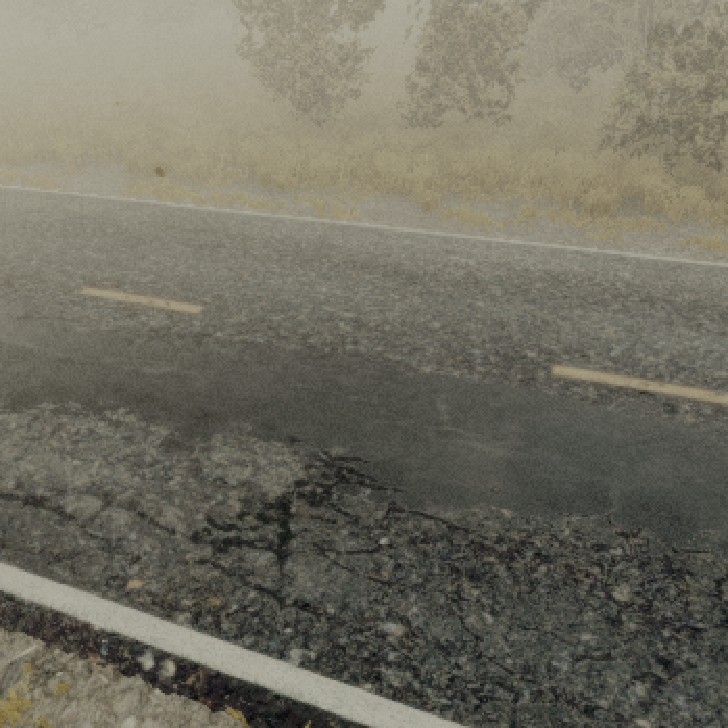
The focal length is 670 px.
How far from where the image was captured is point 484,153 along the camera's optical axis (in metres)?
12.1

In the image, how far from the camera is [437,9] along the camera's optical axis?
13536mm

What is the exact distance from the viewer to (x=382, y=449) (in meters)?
5.09

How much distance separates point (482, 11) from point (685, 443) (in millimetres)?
10932

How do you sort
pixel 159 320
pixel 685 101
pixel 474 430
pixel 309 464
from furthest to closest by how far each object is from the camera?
1. pixel 685 101
2. pixel 159 320
3. pixel 474 430
4. pixel 309 464

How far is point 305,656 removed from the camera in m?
3.57

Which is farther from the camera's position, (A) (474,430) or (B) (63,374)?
(B) (63,374)

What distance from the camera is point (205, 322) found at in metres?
6.69

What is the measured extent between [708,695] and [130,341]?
204 inches

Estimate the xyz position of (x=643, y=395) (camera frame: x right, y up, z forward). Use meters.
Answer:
(2.25, -0.28, 5.95)

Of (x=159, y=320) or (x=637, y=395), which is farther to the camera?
(x=159, y=320)

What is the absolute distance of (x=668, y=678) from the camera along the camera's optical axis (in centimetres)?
367

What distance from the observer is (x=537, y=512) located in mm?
4634

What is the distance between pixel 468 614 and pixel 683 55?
11.9 metres

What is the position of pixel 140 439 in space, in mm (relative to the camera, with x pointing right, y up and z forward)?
(-1763, -593, 5009)

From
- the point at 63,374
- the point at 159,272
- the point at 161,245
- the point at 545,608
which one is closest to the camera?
the point at 545,608

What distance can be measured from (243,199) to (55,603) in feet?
27.5

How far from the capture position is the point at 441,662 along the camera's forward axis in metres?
3.62

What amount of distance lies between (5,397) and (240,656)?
3.31m

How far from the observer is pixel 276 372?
5.93 m

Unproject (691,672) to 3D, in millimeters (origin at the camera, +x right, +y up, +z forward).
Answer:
(1662, -1613, 3710)

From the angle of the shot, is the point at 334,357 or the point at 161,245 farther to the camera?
the point at 161,245

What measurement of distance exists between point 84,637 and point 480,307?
5.14 meters
